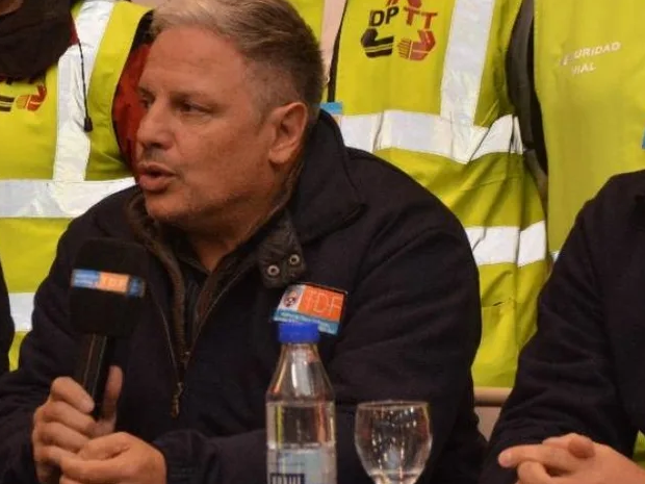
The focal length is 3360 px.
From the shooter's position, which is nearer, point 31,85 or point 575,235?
point 575,235

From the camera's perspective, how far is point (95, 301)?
4.86 meters

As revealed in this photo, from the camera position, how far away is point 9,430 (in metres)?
5.66

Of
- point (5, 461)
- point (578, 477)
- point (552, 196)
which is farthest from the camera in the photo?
point (552, 196)

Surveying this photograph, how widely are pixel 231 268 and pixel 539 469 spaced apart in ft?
4.21

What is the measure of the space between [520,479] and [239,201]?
4.35 feet

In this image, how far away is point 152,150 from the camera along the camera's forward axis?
584cm

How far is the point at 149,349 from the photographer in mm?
5826

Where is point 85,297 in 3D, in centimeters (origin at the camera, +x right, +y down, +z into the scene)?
(-34, 8, 488)

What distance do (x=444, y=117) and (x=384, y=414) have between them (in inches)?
135

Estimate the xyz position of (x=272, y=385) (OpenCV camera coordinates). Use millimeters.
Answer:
(-69, 196, 4589)

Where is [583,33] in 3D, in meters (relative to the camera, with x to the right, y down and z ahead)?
(0.56, -0.45, 7.23)

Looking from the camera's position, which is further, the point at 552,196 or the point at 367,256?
the point at 552,196

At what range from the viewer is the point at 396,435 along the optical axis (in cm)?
442

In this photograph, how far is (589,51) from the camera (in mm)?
7190

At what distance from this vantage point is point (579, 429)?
539 cm

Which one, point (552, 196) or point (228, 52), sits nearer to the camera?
point (228, 52)

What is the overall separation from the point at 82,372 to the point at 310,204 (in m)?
0.98

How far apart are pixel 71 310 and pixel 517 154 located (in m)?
3.09

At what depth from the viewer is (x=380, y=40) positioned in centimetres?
798

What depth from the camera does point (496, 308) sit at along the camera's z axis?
7.76 meters

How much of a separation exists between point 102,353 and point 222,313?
84 cm

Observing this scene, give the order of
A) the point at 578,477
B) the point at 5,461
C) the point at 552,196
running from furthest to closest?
the point at 552,196 > the point at 5,461 > the point at 578,477
